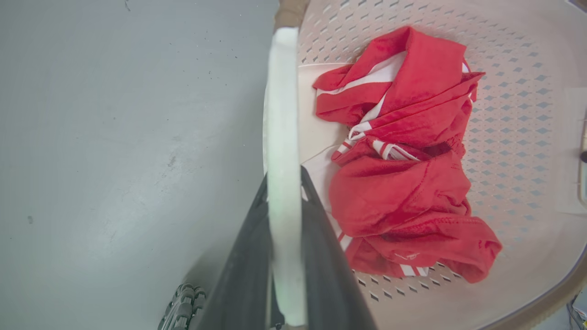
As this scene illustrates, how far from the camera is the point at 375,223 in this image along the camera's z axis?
21.9cm

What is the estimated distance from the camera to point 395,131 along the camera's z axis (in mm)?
227

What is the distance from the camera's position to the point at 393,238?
21.6 centimetres

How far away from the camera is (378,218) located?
0.706 feet

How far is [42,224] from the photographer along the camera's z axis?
26.4 cm

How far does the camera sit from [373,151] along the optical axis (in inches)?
9.33

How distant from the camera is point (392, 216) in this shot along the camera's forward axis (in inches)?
8.36
